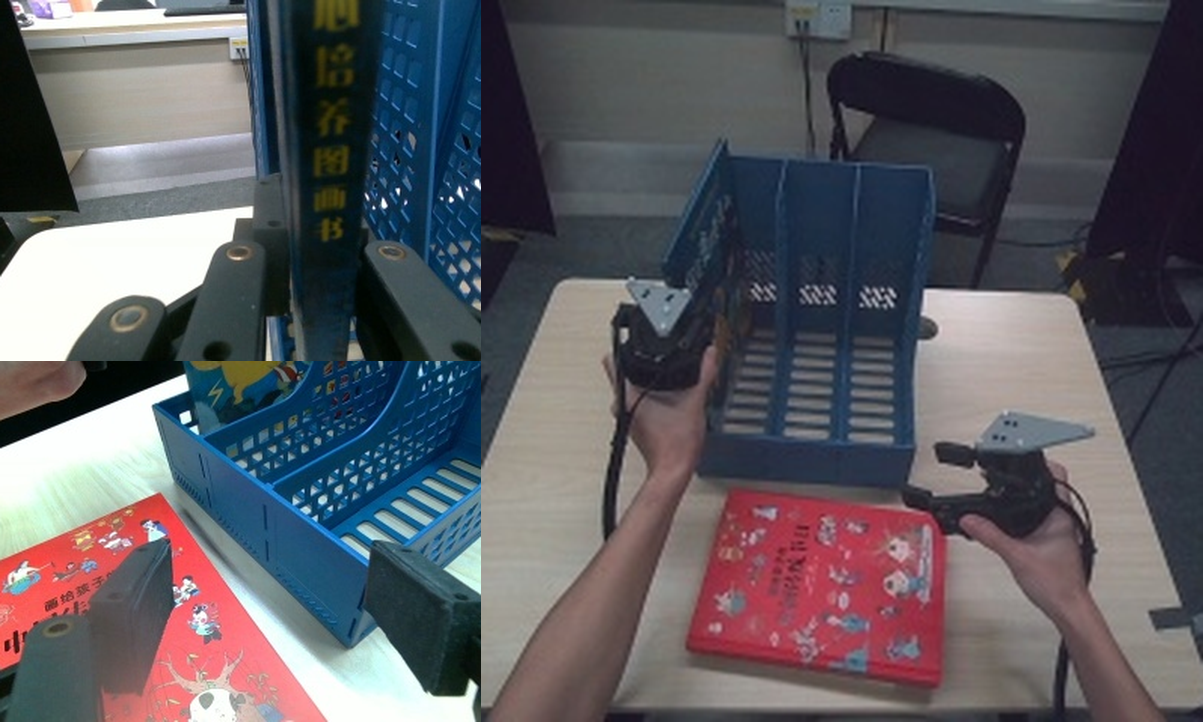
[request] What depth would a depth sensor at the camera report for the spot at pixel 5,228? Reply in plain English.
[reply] About 144 centimeters from the camera.
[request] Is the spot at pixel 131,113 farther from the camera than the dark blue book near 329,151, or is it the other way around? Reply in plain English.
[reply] Looks like the spot at pixel 131,113.
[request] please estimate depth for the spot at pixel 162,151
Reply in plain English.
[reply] Looks like 203 centimeters.
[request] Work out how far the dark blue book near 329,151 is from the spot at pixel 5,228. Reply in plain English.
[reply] Roughly 173 centimeters in a straight line.
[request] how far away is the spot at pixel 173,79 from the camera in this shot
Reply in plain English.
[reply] Roughly 142 centimeters.
